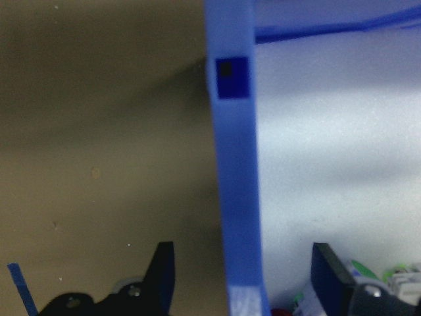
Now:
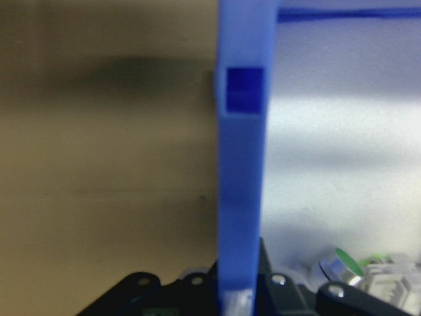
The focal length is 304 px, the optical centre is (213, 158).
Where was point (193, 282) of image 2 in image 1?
on the gripper
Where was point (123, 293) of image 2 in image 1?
on the gripper
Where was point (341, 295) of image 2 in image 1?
on the gripper
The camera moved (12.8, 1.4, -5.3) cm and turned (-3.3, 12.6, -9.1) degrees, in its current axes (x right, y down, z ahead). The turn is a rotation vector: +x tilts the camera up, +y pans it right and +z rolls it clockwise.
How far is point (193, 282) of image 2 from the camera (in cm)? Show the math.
In image 1: it moves with the camera, so can't triangulate
Estimated depth: about 11.3 cm
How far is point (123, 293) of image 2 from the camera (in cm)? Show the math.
In image 1: it moves with the camera, so can't triangulate
Estimated depth: about 10.4 cm
